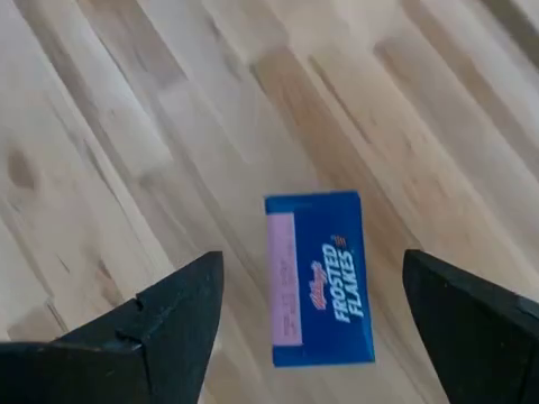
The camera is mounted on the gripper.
Query: For this frame, decide whether the end effector is aligned with the blue box at (313, 277) to within 1.1 centimetres. (yes/no)
Result: No.
Query: If the gripper moves 5.2 centimetres in the direction it points, is it still short of the blue box at (313, 277), or not? (yes/no)
Result: No.
